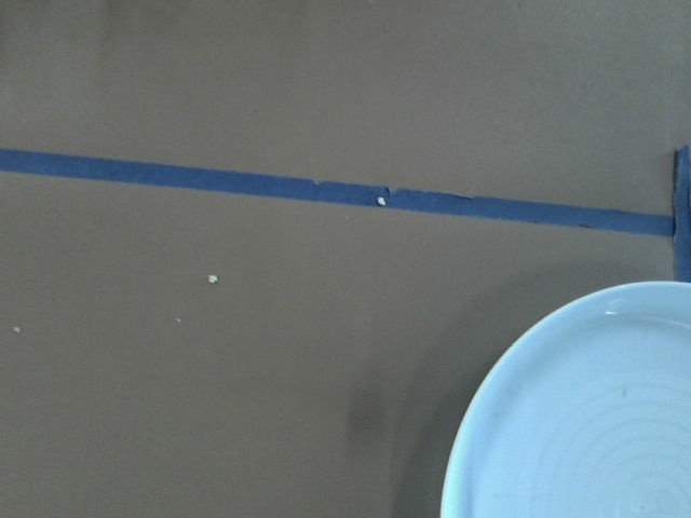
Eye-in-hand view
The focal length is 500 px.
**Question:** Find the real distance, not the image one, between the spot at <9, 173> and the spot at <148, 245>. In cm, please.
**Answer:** They're about 6.4 centimetres apart.

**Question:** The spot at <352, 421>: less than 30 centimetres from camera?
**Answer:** yes

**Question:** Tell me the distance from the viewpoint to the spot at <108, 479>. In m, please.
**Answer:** 0.187 metres, roughly.

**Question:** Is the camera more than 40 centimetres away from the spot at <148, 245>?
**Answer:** no

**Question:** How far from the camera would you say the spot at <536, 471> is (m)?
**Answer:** About 0.196 metres.

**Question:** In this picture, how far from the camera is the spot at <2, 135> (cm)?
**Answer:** The spot at <2, 135> sits about 20.4 centimetres away.

